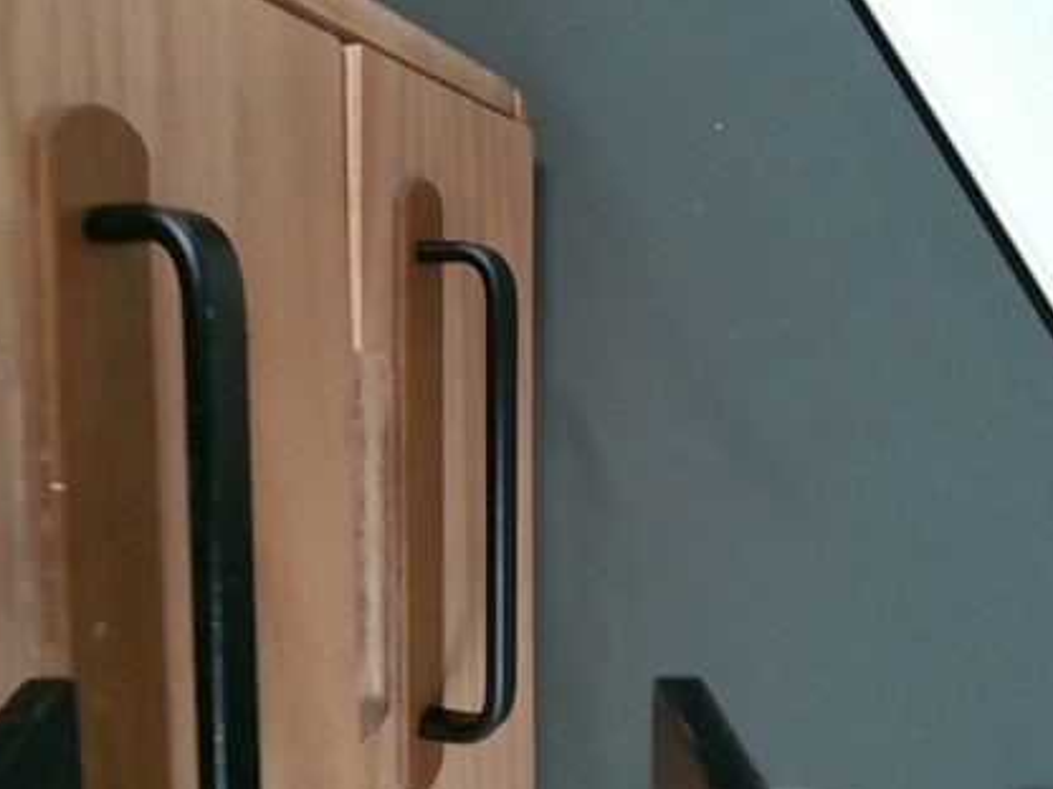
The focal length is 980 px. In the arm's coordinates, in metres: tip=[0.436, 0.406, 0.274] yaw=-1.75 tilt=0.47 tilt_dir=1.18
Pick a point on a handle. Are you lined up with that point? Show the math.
Handle: pixel (193, 244)
Where the gripper would land: (705, 459)
Error right in the image ≈ -0.044 m
Error up in the image ≈ 0.075 m
Image right, in the arm's axes = (cos(yaw), sin(yaw)) = (cos(-1.75), sin(-1.75)) = (-0.178, -0.984)
Image up, in the arm's axes = (-sin(yaw), cos(yaw)) = (0.984, -0.178)
Move = error right × image right + error up × image up = -0.044 × (-0.178, -0.984) + 0.075 × (0.984, -0.178) = (0.082, 0.030) m
New position = tip + move = (0.436, 0.406) + (0.082, 0.030) = (0.518, 0.436) m
Distance to move = √(0.082² + 0.030²) = 0.087 m
Lined up (within 0.02 m)? 0.087 ≥ 0.02, so no
